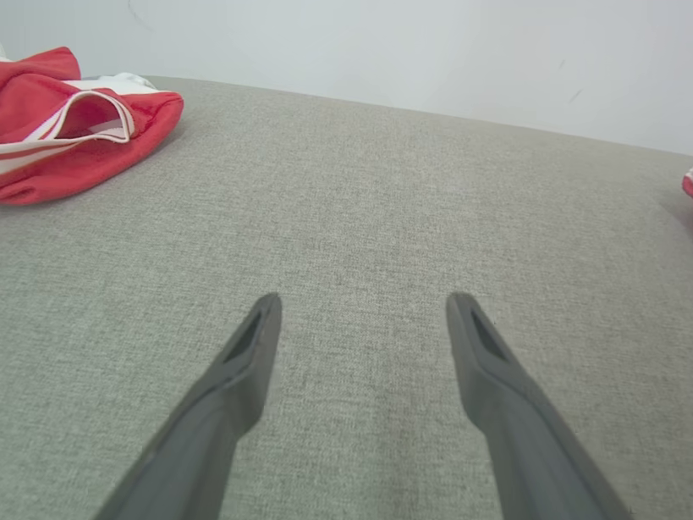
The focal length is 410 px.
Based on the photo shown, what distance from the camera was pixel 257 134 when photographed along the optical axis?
332 mm

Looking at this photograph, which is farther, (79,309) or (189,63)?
(189,63)

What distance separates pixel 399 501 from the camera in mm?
139

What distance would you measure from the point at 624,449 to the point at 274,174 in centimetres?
24.7

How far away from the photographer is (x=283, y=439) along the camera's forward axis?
0.152m

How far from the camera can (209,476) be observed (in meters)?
0.068

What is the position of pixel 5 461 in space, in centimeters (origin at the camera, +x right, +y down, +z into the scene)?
(-12.4, 7.3, 14.0)

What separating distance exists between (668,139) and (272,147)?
609 millimetres

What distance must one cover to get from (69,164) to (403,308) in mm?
217

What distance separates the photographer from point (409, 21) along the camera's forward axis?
0.552m

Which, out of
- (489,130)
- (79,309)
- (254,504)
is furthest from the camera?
(489,130)

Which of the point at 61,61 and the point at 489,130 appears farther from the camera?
the point at 489,130

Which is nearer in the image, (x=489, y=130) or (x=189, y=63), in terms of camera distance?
(x=489, y=130)

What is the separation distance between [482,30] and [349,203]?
42.9 cm

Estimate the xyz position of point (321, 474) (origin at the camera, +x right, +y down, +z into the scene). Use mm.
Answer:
(-10, 79, 144)

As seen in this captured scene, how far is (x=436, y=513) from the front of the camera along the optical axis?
0.449 ft

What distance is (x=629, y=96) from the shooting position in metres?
0.570

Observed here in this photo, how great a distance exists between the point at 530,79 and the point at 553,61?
0.035m

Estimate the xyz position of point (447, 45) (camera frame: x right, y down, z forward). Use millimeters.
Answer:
(135, -287, 562)

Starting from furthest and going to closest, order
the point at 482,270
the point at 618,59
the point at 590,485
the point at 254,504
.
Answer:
1. the point at 618,59
2. the point at 482,270
3. the point at 254,504
4. the point at 590,485

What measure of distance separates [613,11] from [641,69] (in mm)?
89

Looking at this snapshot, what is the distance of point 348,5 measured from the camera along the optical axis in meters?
0.550

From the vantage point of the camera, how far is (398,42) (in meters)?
0.567
